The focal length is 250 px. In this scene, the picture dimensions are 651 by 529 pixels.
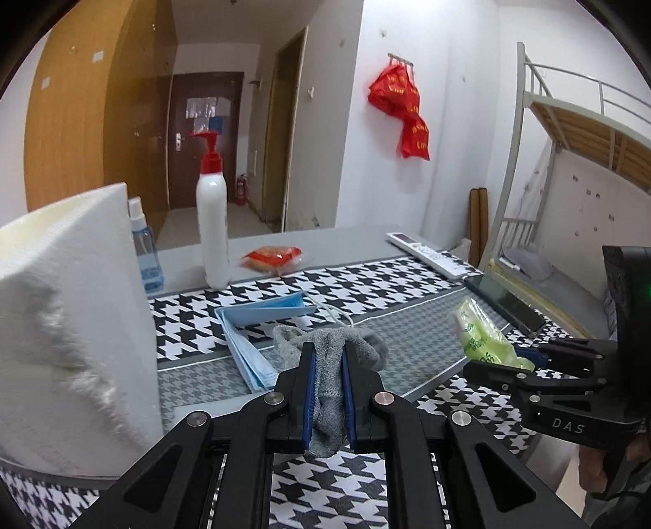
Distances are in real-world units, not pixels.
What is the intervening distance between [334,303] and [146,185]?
2.33 meters

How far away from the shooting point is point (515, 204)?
1718 millimetres

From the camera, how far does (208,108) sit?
9.057 feet

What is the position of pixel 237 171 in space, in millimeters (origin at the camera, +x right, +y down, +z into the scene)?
(-1297, -1389, 3409)

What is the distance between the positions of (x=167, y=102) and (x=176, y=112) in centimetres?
21.2

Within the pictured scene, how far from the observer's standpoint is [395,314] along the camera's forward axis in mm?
301

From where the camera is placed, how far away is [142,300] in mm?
189

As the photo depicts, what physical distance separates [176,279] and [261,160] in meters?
2.74

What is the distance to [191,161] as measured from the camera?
300.9 cm

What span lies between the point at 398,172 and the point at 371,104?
479mm

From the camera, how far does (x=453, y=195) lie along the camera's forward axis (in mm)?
1828

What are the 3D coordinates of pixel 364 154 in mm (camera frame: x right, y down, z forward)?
(214, -623, 1320)

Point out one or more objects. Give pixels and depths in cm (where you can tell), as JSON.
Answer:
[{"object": "white pump bottle", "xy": [213, 241], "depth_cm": 27.9}, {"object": "pack", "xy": [477, 334], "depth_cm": 16.1}, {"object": "houndstooth tablecloth", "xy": [407, 294], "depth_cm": 34.6}, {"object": "white foam block", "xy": [67, 319]}, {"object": "spray bottle", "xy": [145, 256], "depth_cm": 27.1}, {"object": "red snack packet", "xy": [272, 256], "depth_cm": 36.0}]

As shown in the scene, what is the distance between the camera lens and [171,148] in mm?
2768

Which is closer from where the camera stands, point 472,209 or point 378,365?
point 378,365

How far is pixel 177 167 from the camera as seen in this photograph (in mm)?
2933

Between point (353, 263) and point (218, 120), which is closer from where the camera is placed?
point (353, 263)

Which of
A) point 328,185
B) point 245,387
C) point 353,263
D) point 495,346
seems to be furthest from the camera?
point 328,185
